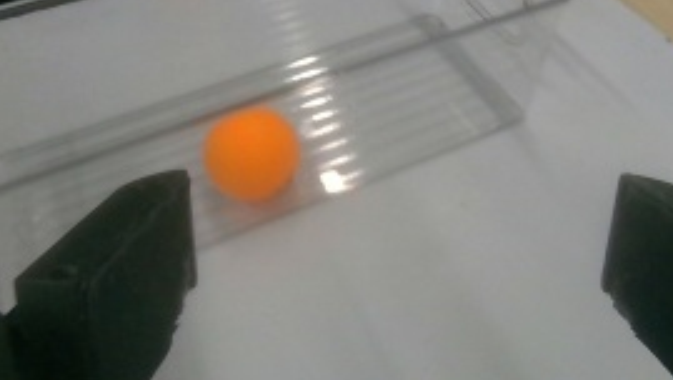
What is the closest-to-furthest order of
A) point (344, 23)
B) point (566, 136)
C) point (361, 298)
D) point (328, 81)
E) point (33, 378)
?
1. point (33, 378)
2. point (328, 81)
3. point (361, 298)
4. point (566, 136)
5. point (344, 23)

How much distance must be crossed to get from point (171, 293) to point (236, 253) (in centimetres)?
15.0

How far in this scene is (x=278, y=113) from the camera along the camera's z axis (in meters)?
0.197

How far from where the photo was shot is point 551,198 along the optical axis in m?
0.240

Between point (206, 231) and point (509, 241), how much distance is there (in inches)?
5.06

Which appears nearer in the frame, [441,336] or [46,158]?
[441,336]

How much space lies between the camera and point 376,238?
23.2 cm

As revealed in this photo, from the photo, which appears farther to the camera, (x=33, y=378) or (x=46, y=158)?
(x=46, y=158)

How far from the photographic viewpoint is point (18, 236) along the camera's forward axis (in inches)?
7.42

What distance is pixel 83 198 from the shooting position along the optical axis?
18.5 cm

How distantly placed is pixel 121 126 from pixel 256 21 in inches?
3.37

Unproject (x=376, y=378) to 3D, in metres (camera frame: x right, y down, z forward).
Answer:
(0.015, 0.068, 0.201)

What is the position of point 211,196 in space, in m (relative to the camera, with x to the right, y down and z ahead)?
(-0.053, 0.002, 0.235)

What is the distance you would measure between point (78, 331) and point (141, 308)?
0.012 metres

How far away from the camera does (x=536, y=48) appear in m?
0.223

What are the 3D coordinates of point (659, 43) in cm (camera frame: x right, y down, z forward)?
(18.0, -8.2, 29.4)

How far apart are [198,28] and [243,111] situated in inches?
3.61

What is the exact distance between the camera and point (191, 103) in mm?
279

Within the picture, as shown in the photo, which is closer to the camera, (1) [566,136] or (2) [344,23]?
(1) [566,136]

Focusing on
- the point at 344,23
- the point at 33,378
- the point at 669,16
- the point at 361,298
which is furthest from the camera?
the point at 669,16

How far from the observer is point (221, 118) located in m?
0.188

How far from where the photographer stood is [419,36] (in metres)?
0.301

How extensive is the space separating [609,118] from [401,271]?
13.5 centimetres
